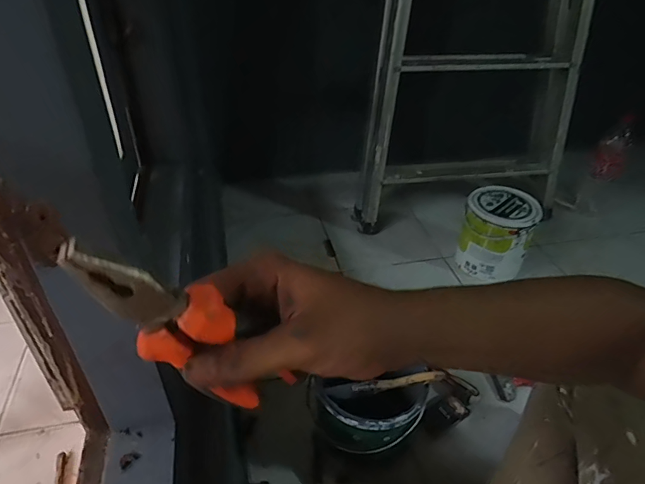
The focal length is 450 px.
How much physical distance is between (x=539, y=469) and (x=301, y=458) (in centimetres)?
37.7

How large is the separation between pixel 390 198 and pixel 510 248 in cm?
45.2

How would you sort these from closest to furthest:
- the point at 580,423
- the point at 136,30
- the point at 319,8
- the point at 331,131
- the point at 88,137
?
the point at 88,137 < the point at 580,423 < the point at 136,30 < the point at 319,8 < the point at 331,131

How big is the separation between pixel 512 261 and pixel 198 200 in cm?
83.5

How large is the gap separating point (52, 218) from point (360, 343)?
238mm

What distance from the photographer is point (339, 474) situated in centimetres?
78.1

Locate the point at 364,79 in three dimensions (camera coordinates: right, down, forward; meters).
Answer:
(0.121, -0.469, 1.292)

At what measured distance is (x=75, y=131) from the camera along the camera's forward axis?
0.288 meters

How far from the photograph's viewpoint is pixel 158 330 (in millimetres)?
231

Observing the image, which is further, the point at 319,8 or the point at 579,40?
the point at 319,8

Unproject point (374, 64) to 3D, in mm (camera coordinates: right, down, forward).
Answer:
(143, -490, 1235)

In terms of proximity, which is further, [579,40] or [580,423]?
[579,40]

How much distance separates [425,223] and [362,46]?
0.565 m

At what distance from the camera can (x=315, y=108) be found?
4.837ft

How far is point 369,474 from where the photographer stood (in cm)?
77.5

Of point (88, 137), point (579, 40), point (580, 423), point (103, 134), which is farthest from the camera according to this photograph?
point (579, 40)

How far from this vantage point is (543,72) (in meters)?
1.318

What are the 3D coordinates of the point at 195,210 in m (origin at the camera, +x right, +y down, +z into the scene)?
(-0.271, -0.068, 0.955)

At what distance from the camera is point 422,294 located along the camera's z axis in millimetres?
302

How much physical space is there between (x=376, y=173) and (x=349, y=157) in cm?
25.3

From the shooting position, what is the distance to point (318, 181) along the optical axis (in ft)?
5.155

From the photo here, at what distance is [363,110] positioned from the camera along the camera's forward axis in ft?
4.468

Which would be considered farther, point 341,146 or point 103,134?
point 341,146
